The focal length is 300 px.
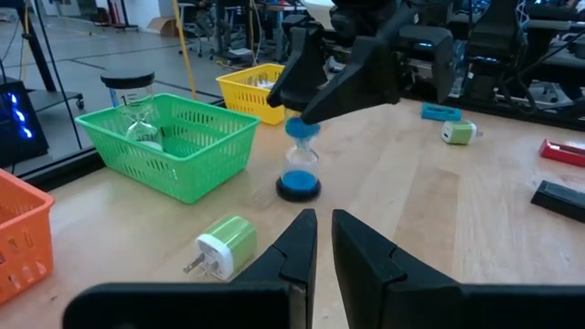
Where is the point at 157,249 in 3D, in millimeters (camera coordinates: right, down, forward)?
(-104, 62, 224)

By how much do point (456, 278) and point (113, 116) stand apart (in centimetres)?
34.6

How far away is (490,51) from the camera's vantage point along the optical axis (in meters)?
0.520

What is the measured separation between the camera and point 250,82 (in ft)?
1.632

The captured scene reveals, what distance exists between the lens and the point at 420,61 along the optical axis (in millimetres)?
199

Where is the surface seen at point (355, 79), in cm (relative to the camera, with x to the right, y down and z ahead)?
(4.6, -6.8, 22.5)

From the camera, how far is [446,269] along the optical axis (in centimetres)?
22.2

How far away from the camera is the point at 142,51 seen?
4.290m

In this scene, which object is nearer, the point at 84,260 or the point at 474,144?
the point at 84,260

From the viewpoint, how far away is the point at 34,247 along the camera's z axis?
0.593ft

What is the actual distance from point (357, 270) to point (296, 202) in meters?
0.211

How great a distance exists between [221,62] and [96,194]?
162.32 inches

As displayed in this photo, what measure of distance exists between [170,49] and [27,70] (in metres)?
1.886

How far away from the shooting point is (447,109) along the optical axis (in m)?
0.516

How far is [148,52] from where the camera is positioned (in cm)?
426.7

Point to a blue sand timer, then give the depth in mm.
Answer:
[299,164], 283 mm

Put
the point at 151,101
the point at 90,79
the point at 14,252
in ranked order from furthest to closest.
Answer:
the point at 90,79
the point at 151,101
the point at 14,252
